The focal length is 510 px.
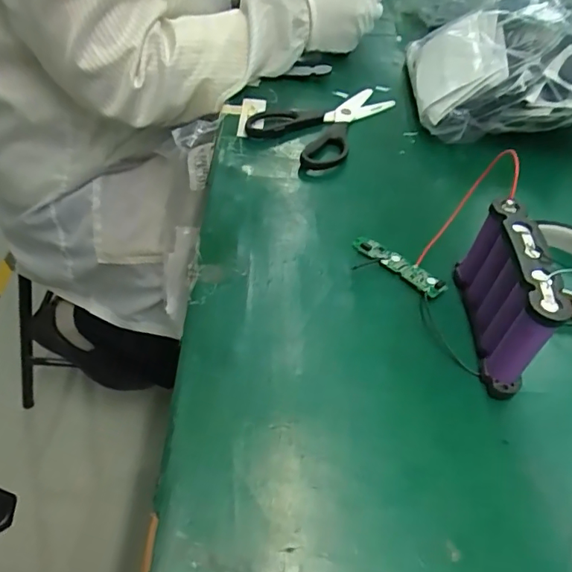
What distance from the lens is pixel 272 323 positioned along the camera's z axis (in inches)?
14.25

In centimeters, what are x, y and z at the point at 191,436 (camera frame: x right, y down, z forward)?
(-5.6, 8.8, 29.8)

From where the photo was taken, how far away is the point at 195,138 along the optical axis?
53.3 cm

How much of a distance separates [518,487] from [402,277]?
0.554 ft

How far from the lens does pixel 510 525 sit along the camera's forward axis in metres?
0.28

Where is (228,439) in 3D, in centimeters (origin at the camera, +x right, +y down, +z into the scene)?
(-3.4, 9.0, 29.9)

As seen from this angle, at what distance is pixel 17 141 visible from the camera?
66.4 centimetres

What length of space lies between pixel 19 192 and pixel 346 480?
0.62 meters

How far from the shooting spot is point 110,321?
0.85m

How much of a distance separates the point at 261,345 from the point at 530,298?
0.17 metres

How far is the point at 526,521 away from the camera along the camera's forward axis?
0.29m

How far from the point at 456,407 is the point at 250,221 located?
21.9 centimetres

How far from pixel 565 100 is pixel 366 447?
1.366 feet

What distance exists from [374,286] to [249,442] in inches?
6.38

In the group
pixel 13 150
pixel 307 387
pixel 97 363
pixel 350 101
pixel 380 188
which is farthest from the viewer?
pixel 97 363

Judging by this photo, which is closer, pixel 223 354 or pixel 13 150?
pixel 223 354

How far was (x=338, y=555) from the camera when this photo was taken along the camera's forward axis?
0.26m

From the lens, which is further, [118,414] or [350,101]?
[118,414]

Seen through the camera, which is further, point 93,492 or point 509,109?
point 93,492

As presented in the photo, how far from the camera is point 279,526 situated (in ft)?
0.88

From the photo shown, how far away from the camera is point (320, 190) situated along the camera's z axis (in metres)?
0.48

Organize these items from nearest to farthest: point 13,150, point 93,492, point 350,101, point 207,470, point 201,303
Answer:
point 207,470
point 201,303
point 350,101
point 13,150
point 93,492

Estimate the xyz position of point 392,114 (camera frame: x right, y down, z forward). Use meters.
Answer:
(0.125, -0.202, 0.600)
